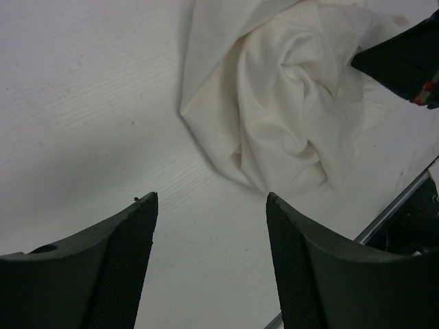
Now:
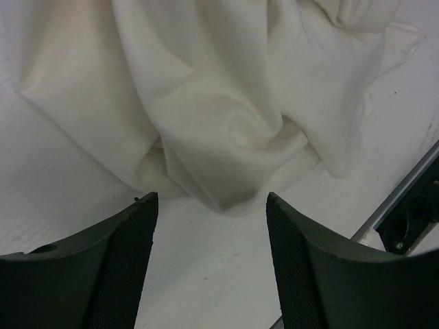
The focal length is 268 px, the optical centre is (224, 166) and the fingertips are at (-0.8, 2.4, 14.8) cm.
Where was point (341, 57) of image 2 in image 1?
[338, 115]
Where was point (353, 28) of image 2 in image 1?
[344, 101]
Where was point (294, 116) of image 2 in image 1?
[313, 142]
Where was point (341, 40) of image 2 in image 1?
[338, 106]
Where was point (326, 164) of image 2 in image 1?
[329, 182]
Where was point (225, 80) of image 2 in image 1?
[280, 119]
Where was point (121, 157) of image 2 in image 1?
[219, 153]
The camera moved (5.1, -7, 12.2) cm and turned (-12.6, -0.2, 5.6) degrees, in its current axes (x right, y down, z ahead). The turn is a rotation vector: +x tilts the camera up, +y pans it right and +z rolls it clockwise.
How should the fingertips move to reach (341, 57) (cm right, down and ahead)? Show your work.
Match in image 1: (338, 115)
Lens distortion: small
Without the rotation = (338, 115) rotated by (12.6, 0.2, -5.6) degrees = (339, 38)
Parallax in y = 38 − 57 = -19 px
Pixels from centre = 38 − 166 = -128 px
Depth = (focal length × move down − pixels from centre × move ahead) / parallax = (268 × (-7) − (-128) × 12.2) / (-19) = (-1876 − (-1561.6)) / (-19) = -314.4 / (-19) = 16.5 cm
Right of the camera ≈ 7.4 cm
Down from the camera ≈ -6.8 cm
From the fingertips = (right, down, depth) − fingertips = (7.4, -6.8, 16.5) − (-0.8, 2.4, 14.8) = (8.2, -9.2, 1.7) cm
Is that point where the fingertips would close? no
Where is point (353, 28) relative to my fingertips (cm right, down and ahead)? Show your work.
Match in image 1: (344, 101)
Lens distortion: small
Without the rotation = (344, 101) rotated by (12.6, 0.2, -5.6) degrees = (345, 21)
Parallax in x = 345 − 353 = -8 px, too small to triangulate
Depth ≈ 15.9 cm
Right of the camera ≈ 7.8 cm
Down from the camera ≈ -8.3 cm
From the fingertips = (right, down, depth) − fingertips = (7.8, -8.3, 15.9) − (-0.8, 2.4, 14.8) = (8.6, -10.7, 1.1) cm
Is that point where the fingertips would close? no
